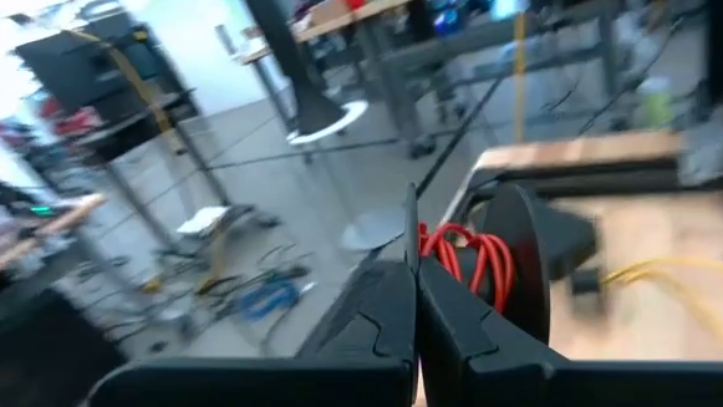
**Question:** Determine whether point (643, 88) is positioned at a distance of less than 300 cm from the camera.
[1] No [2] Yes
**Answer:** 2

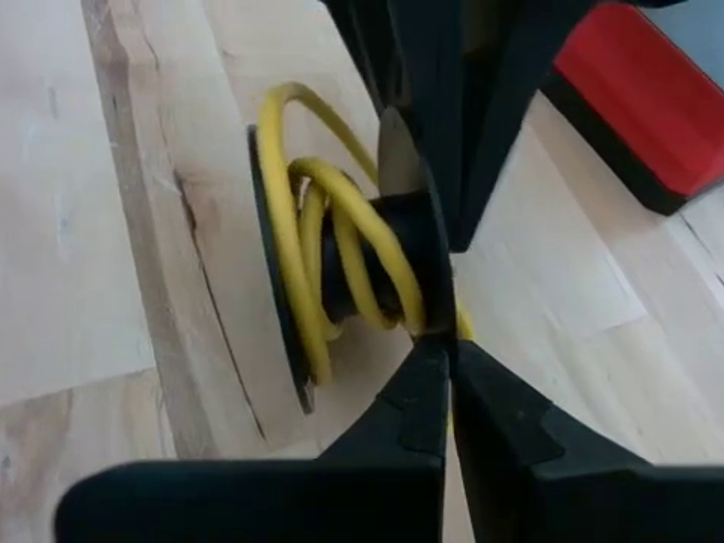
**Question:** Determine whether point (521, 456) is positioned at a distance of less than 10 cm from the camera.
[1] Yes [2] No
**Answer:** 1

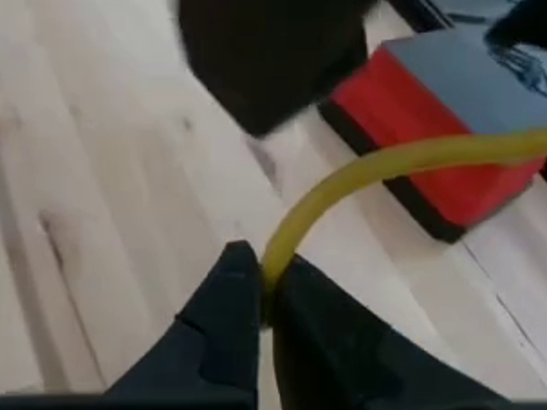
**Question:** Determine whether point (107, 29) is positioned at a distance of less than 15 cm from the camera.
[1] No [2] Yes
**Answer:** 1

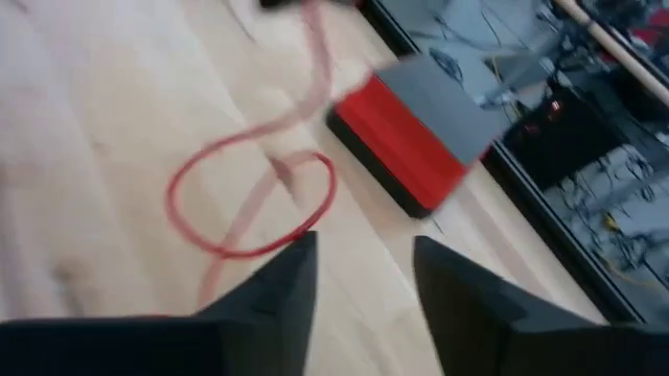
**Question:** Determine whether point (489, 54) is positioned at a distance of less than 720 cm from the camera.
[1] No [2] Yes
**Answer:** 2

